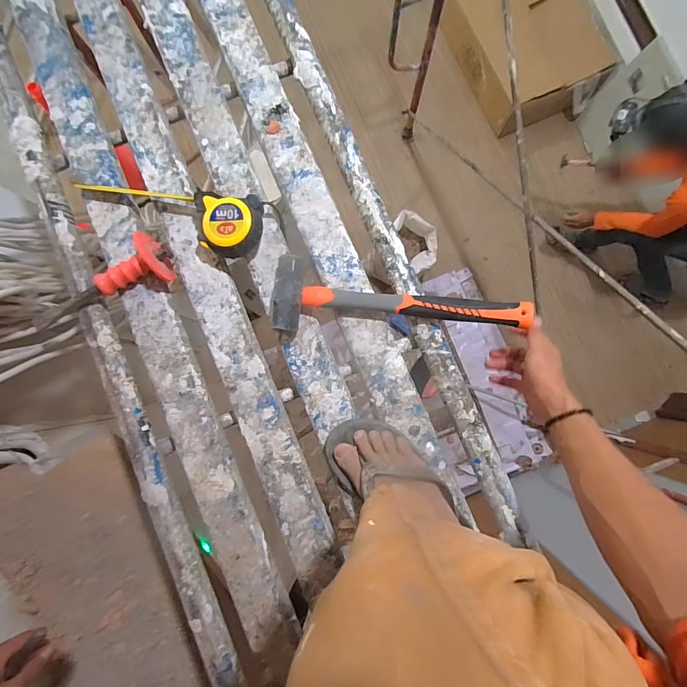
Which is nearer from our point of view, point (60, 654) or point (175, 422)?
point (175, 422)

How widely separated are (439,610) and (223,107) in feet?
2.332

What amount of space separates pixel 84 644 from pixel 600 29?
10.249 feet

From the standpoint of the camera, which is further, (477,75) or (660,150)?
(477,75)

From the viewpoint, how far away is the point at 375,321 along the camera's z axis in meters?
0.579

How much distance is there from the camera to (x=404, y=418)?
567 mm

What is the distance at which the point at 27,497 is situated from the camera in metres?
0.685

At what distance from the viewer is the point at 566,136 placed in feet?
7.645

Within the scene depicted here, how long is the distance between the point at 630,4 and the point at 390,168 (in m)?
1.368

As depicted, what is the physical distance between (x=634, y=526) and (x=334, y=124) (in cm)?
62.8

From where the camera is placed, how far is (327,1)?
210.2cm

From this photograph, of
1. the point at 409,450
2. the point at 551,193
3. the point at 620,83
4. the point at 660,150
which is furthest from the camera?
the point at 551,193

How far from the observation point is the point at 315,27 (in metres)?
2.129

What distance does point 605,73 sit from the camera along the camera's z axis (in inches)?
82.87

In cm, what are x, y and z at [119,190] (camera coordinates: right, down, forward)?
(-35.2, -24.0, 61.4)

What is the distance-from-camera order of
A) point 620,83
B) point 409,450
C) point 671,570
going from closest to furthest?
point 671,570, point 409,450, point 620,83

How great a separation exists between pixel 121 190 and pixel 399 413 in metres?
0.553

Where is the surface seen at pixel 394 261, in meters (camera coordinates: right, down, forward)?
(0.076, -0.123, 0.585)

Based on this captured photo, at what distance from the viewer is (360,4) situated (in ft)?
7.208

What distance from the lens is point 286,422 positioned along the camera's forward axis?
576mm

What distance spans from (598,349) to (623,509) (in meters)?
2.241

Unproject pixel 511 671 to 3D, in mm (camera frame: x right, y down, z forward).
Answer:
(48, 94, 111)
